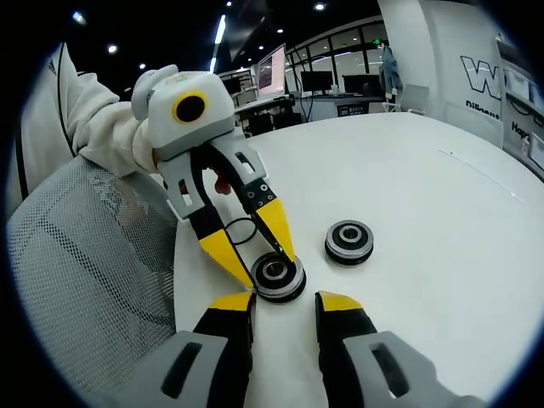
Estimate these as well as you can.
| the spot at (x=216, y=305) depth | 9 centimeters |
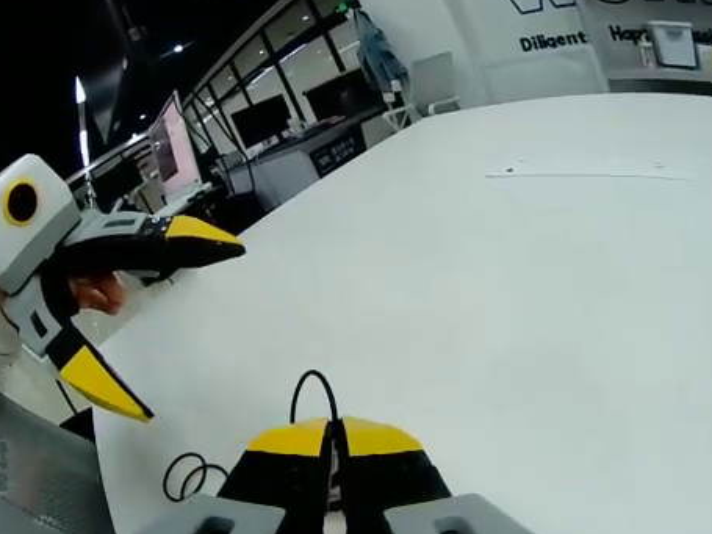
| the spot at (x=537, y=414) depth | 14 centimeters |
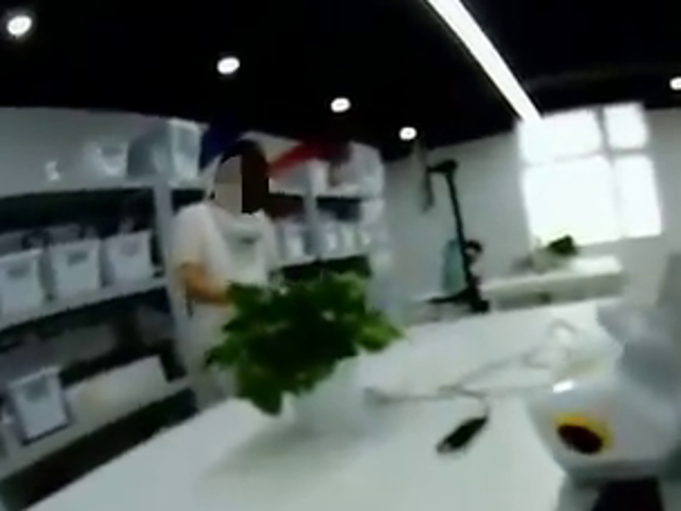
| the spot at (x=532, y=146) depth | 492 centimeters |
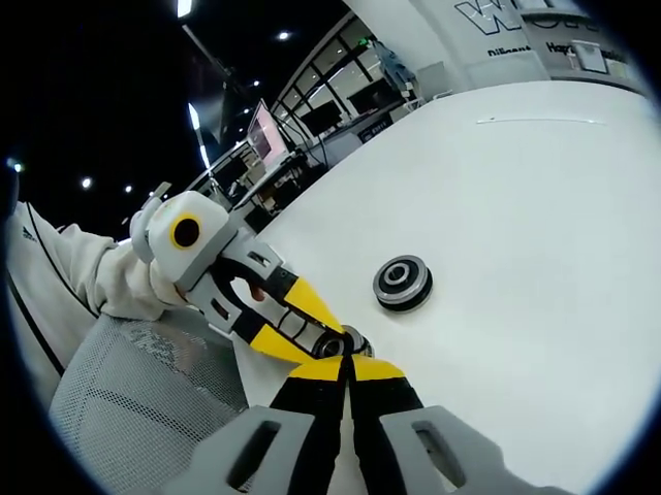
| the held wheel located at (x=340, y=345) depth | 13 centimeters |
